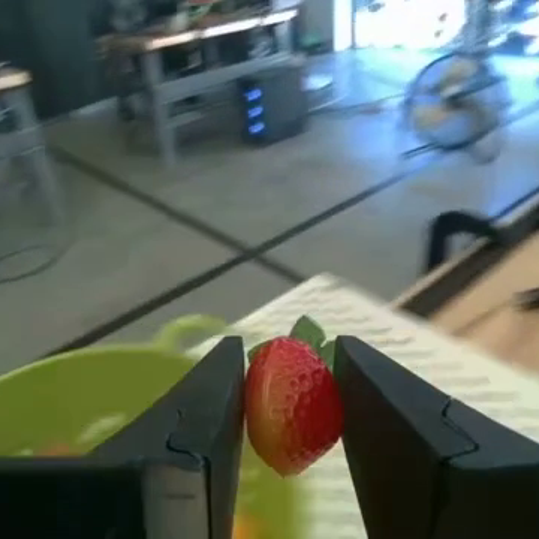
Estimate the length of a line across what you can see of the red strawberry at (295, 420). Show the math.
True size ≈ 2.5 cm
Opposite edges: (276, 338), (306, 468)
Size in the image = √((306 - 276)² + (468 - 338)²) = 133 px
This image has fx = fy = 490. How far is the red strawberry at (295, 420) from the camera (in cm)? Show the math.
Depth = focal length · true size / size in the image = 490 · 2.5 / 133 = 9.2 cm
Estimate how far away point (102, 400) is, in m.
0.214
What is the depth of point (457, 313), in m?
0.524
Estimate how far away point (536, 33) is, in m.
3.831
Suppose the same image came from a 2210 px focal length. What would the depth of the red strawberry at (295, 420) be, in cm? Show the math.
Depth = focal length · true size / size in the image = 2210 · 2.5 / 133 = 41.5 cm
